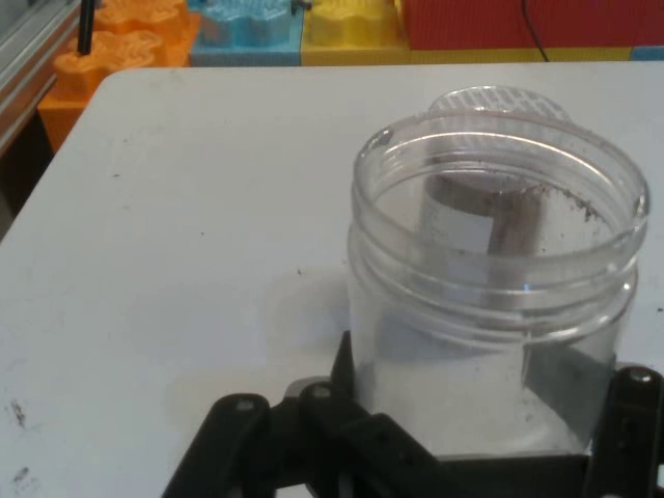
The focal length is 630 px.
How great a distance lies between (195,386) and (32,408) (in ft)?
0.253

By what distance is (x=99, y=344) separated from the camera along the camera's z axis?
33.5 centimetres

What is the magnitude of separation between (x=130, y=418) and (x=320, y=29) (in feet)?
2.153

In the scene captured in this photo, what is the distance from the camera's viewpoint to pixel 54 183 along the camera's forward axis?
0.446m

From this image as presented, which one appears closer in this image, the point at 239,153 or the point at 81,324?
the point at 81,324

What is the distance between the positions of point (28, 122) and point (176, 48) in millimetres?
208

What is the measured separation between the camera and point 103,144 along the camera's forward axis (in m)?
0.484

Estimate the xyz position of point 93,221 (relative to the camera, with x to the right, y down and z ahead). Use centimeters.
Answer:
(-15.8, -1.7, 41.4)

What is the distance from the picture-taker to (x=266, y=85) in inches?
21.89

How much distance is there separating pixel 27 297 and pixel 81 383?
3.05 inches

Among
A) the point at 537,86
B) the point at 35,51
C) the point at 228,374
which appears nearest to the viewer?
the point at 228,374

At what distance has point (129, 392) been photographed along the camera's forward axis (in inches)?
12.31

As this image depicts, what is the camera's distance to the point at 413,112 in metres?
0.521

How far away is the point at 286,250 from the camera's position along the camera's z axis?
1.286ft

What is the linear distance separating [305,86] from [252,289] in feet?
0.833

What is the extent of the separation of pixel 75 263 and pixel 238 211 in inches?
4.16

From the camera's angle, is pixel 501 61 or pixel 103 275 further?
pixel 501 61

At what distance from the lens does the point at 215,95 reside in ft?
1.777

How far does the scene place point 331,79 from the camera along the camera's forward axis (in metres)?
0.565

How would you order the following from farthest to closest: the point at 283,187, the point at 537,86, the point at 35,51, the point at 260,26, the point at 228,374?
the point at 260,26 → the point at 35,51 → the point at 537,86 → the point at 283,187 → the point at 228,374

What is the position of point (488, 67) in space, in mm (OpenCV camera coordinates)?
(140, -165, 579)

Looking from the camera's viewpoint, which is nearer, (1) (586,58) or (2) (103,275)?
(2) (103,275)

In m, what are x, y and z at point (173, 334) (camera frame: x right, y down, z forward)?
(-0.088, 0.047, 0.341)
